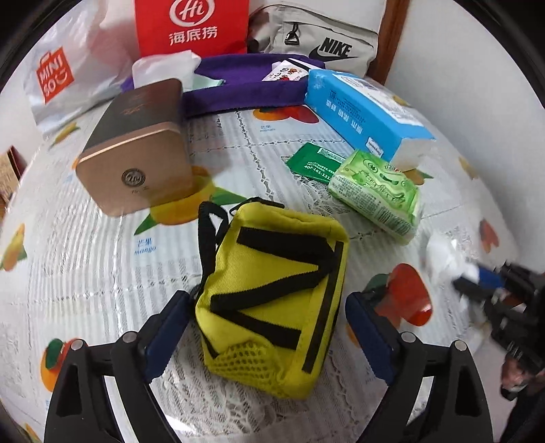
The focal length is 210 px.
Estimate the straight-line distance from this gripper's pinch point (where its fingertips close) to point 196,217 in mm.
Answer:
72

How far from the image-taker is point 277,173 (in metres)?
0.172

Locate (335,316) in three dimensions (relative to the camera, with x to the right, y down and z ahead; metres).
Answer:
(0.035, 0.042, 0.102)

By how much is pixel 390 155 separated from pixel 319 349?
0.175 m

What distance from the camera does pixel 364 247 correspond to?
0.144m

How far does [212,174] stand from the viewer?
0.544 ft

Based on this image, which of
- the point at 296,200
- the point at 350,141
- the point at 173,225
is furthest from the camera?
the point at 350,141

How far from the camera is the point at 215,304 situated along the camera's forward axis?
0.099 meters

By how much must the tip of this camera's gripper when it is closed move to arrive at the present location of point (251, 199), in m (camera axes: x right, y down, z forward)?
(-0.013, -0.063, 0.024)

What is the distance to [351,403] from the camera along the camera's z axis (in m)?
0.089

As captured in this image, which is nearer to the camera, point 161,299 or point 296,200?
point 161,299

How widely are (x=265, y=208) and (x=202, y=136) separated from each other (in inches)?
5.25

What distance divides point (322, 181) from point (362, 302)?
0.110 meters

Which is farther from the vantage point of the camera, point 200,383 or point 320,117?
point 320,117

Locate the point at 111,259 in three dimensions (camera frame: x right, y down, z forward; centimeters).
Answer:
(-11.3, 1.6, 11.8)

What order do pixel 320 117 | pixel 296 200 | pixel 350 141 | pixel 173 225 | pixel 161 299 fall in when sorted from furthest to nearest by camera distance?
1. pixel 320 117
2. pixel 350 141
3. pixel 296 200
4. pixel 173 225
5. pixel 161 299

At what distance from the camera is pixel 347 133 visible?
0.204 metres

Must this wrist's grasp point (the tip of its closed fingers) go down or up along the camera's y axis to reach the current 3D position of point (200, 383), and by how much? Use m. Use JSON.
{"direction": "down", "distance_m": 0.046}

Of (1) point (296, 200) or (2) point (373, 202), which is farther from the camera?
(1) point (296, 200)

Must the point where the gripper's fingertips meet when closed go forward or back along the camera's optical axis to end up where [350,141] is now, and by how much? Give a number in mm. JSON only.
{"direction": "forward", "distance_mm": 75}

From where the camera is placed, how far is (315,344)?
0.089m

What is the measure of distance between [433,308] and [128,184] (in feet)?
0.811

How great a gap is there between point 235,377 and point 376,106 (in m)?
0.247

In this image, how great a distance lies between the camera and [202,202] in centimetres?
14.7

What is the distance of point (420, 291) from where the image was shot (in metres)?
0.129

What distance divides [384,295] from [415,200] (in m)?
0.078

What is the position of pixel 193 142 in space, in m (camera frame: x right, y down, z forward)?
(-0.077, -0.095, 0.187)
